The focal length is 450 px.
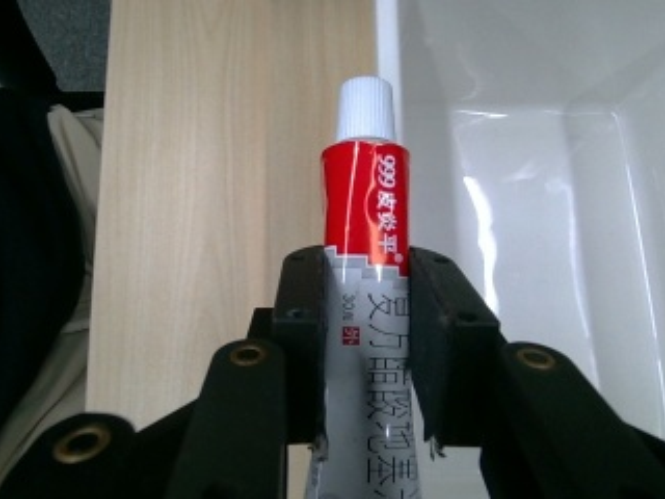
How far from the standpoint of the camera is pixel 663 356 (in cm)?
25.8

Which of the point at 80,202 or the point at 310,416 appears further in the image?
the point at 80,202

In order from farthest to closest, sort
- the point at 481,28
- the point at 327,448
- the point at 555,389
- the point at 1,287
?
the point at 1,287, the point at 481,28, the point at 327,448, the point at 555,389

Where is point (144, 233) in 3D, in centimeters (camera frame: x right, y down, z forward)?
(-11.4, -0.9, 27.0)

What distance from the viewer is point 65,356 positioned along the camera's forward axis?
1.115 ft

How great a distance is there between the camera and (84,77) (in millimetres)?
1012

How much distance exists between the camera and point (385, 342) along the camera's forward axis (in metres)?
0.094

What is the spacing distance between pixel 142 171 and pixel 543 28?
0.236 meters

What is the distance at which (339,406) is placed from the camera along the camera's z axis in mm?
90

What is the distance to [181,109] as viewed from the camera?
28.7cm

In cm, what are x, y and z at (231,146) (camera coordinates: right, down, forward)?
(-6.4, -6.5, 28.3)

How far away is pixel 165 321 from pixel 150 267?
0.110 ft

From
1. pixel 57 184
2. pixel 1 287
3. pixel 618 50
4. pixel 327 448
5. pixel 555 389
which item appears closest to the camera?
pixel 555 389

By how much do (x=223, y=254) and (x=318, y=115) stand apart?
0.351 ft

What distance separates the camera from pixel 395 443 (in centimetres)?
9.0

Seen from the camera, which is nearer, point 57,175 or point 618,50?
point 618,50

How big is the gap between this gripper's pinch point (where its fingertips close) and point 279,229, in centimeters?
16.5

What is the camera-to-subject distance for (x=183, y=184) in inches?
10.91

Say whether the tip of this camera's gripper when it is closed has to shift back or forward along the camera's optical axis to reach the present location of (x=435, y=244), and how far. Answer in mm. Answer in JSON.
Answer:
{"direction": "forward", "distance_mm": 157}

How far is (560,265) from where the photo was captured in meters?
0.268

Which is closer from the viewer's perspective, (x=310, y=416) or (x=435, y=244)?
(x=310, y=416)

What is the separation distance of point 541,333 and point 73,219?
0.346 meters

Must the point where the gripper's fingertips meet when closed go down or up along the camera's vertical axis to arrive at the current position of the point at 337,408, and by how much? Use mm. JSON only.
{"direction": "down", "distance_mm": 25}

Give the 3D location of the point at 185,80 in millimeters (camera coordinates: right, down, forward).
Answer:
(-96, -111, 292)

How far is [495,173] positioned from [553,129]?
0.159 feet

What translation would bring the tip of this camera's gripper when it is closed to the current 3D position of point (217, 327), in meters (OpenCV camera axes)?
(-0.072, 0.039, 0.147)

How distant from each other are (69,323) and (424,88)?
1.024 ft
